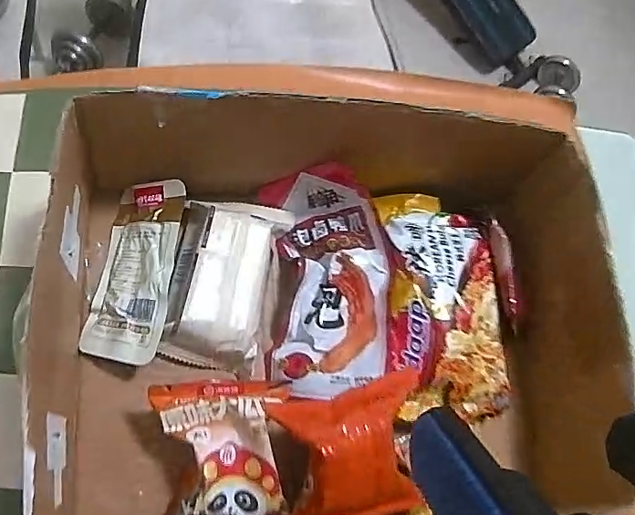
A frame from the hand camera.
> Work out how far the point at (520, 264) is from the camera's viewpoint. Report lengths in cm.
41.2 centimeters
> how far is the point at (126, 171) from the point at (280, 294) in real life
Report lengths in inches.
5.0 inches
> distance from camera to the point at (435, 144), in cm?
35.4 centimeters
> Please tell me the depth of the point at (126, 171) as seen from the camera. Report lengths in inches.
13.3 inches
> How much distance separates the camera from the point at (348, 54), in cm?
85.7 centimeters
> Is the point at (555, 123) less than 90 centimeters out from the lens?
Yes
